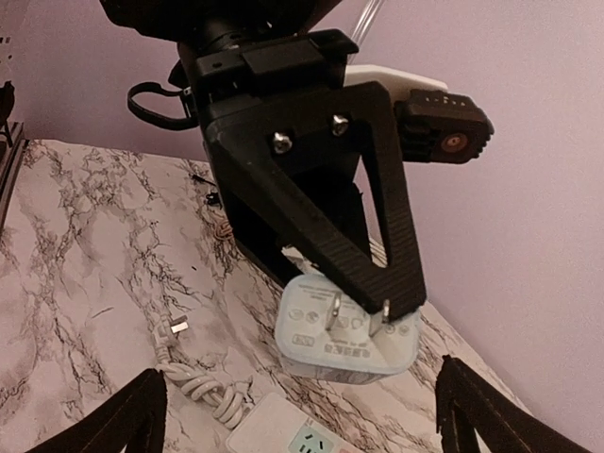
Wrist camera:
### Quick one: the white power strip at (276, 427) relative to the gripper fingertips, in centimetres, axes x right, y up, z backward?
(-1.6, -11.9, -14.5)

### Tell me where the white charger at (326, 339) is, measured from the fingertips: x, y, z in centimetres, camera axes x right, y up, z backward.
(0.8, 2.0, 0.8)

